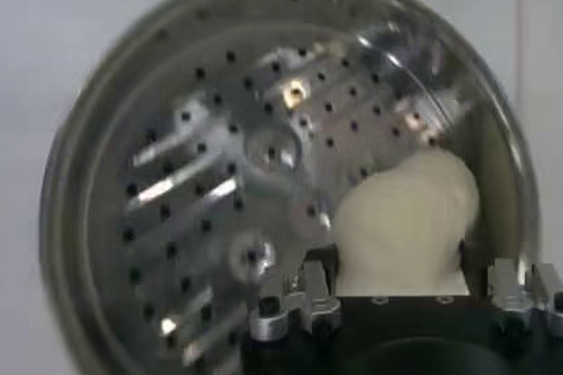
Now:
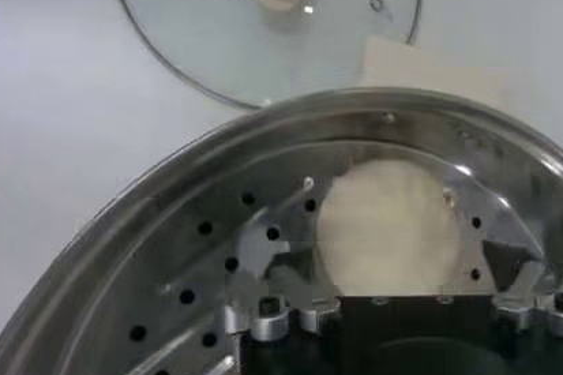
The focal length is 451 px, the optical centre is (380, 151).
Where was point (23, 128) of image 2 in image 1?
[39, 27]
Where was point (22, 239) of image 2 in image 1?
[40, 114]
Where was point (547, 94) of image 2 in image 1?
[473, 36]
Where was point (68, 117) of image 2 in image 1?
[76, 22]
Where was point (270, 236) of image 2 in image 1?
[247, 87]
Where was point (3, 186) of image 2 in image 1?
[23, 71]
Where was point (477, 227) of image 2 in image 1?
[399, 98]
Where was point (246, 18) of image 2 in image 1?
out of view
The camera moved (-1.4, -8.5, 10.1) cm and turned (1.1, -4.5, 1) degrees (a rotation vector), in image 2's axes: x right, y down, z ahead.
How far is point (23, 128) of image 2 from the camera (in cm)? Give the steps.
In image 1: (39, 27)
Lens distortion: too large to triangulate
Depth by eye ≈ 33.7 cm
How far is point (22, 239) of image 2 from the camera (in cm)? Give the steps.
In image 1: (40, 114)
Lens distortion: too large to triangulate
Depth by eye ≈ 32.2 cm
